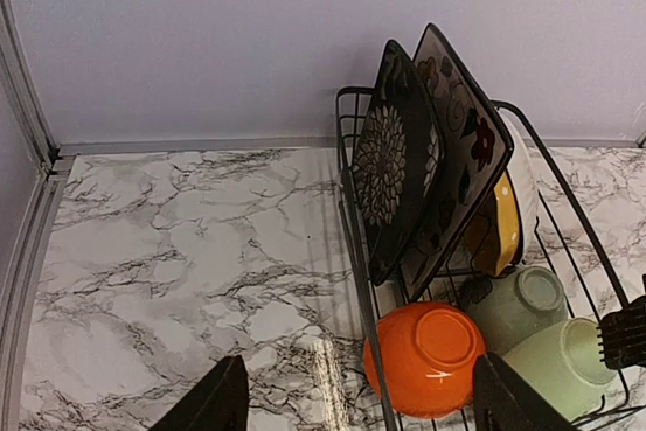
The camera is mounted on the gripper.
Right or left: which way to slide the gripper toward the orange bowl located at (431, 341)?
right
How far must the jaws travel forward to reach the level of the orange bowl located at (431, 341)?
0.156 m
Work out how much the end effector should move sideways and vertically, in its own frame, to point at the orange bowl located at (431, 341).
right by 0.060 m, down by 0.164 m
